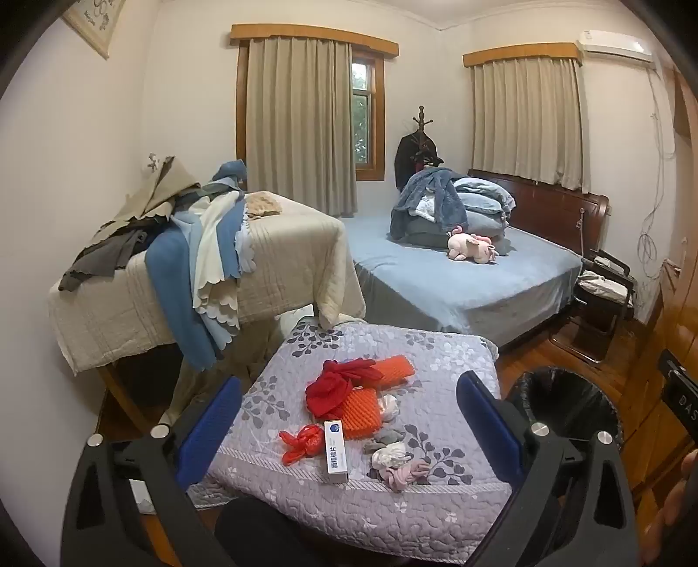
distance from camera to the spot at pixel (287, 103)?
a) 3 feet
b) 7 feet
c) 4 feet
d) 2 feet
b) 7 feet
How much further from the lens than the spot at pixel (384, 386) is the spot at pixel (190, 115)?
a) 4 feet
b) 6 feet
a) 4 feet
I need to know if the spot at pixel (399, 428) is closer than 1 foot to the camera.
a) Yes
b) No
b) No
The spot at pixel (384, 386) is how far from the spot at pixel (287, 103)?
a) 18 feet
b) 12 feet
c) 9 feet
c) 9 feet
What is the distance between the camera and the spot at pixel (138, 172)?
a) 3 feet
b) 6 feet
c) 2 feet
b) 6 feet
